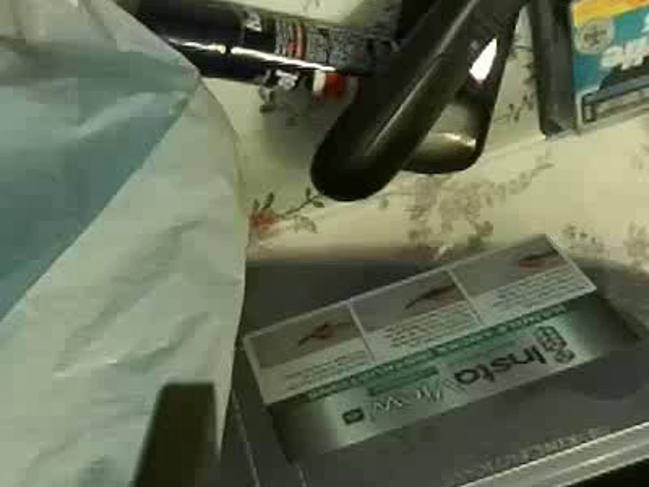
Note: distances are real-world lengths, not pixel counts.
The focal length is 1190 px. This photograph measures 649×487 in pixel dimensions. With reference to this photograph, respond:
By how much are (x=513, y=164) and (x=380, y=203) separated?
0.078 m

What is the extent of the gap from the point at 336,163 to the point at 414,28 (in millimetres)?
74

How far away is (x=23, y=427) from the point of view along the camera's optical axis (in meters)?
0.410

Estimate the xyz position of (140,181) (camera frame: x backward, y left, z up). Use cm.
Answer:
(-45.2, 7.0, 2.3)

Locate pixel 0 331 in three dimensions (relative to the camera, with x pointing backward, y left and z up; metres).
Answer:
(-0.407, 0.111, -0.031)

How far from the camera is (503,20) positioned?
1.847 ft

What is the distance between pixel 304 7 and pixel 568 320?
0.665ft

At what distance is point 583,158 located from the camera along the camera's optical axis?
0.674 meters

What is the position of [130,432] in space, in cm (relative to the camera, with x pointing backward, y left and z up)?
(-43.3, 7.1, -6.9)

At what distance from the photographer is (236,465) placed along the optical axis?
47.7 cm

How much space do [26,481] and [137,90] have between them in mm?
162

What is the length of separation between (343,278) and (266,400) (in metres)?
0.175

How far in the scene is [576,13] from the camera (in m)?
0.576

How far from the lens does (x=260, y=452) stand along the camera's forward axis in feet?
1.577

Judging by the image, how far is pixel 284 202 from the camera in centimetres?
64.8

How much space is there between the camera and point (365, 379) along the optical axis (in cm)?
50.3

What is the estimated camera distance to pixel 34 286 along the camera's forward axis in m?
0.417
